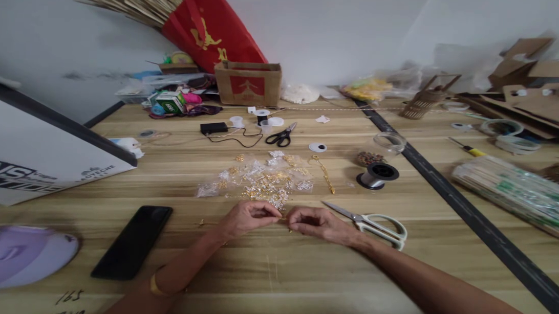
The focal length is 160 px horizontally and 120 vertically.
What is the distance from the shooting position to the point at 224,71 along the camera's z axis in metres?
0.605

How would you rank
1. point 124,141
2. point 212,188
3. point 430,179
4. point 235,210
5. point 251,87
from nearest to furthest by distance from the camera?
point 235,210, point 212,188, point 430,179, point 124,141, point 251,87

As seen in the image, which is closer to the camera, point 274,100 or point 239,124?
point 239,124

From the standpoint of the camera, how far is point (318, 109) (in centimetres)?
74.1

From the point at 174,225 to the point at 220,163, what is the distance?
231 mm

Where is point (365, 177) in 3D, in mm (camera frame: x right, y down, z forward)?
(224, 73, 423)

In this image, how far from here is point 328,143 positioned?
1.811 feet

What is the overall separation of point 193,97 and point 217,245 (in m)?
0.801

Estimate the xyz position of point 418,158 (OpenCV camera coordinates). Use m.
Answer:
(0.415, 0.007, 0.501)

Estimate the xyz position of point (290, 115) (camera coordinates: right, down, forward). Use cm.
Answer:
(4.3, -23.1, 69.0)

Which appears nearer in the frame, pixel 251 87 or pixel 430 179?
pixel 430 179

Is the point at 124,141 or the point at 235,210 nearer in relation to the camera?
the point at 235,210

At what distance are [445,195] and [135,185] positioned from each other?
79.8cm

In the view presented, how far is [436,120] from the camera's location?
680 mm

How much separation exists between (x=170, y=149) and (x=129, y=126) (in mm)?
293

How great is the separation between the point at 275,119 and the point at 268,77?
0.686ft

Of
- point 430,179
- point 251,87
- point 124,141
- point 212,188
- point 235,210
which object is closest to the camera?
point 235,210

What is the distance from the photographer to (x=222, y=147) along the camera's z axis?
0.525 meters

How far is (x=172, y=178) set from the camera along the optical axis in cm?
42.2

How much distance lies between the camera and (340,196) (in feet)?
1.277

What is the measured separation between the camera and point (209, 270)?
262 millimetres

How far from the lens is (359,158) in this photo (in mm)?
464

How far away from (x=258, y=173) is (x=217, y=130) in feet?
0.943
